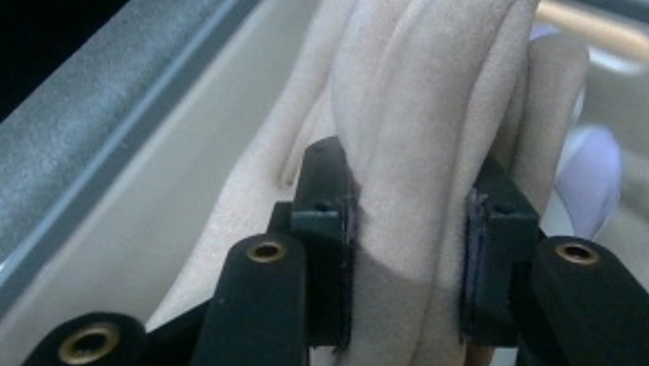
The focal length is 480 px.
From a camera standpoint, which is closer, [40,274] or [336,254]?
[336,254]

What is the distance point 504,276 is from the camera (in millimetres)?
77

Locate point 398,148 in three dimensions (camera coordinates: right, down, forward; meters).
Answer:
(0.013, -0.006, 0.081)

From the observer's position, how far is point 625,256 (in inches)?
7.37

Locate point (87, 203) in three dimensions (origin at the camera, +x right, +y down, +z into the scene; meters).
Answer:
(-0.087, 0.007, 0.181)

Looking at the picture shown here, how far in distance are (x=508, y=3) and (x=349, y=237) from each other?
0.050 meters

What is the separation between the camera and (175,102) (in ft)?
0.610

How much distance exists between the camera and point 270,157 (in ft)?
0.457

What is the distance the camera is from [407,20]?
0.088 m

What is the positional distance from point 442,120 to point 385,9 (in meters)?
0.027

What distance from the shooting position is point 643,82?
158 mm

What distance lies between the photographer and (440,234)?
8.3 centimetres

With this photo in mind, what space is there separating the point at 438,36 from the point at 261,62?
13.4 cm

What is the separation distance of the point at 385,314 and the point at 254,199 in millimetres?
64

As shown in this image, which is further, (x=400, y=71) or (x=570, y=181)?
(x=570, y=181)

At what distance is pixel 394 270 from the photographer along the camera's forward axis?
0.267ft

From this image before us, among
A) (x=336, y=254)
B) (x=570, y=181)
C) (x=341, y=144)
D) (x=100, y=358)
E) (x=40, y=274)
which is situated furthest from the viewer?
(x=40, y=274)

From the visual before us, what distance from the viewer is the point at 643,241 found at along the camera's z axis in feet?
0.614

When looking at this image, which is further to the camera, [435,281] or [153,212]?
[153,212]

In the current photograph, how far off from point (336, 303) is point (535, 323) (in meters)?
0.031

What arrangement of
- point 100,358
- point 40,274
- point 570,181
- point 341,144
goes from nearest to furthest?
point 100,358
point 341,144
point 570,181
point 40,274

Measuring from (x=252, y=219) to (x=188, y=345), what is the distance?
68mm

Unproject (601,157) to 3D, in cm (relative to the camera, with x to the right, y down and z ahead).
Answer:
(8.0, -0.7, 13.3)
